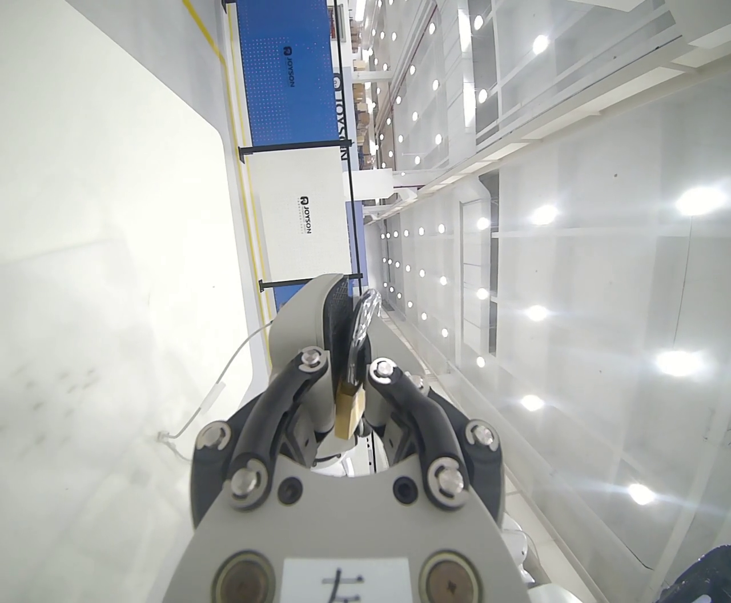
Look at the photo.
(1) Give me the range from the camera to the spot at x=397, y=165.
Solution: Somewhere near 9.97 m.
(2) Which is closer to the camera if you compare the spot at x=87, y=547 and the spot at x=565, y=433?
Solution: The nearer one is the spot at x=87, y=547.
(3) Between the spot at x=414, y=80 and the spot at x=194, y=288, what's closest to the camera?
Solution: Pretty sure it's the spot at x=194, y=288.
